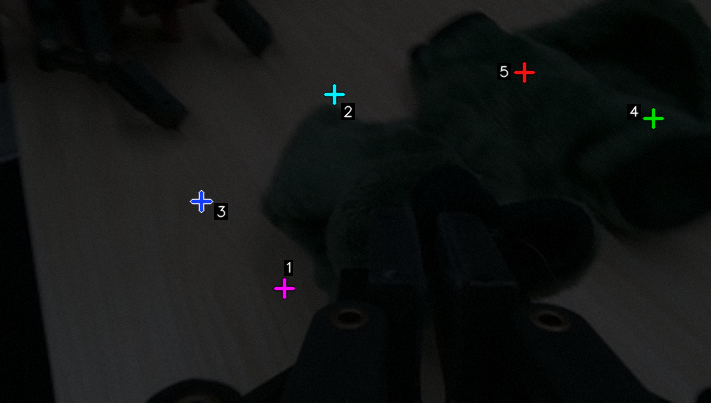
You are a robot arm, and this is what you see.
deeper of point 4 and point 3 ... Point 3.
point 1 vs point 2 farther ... Point 2.
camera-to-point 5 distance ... 222 mm.
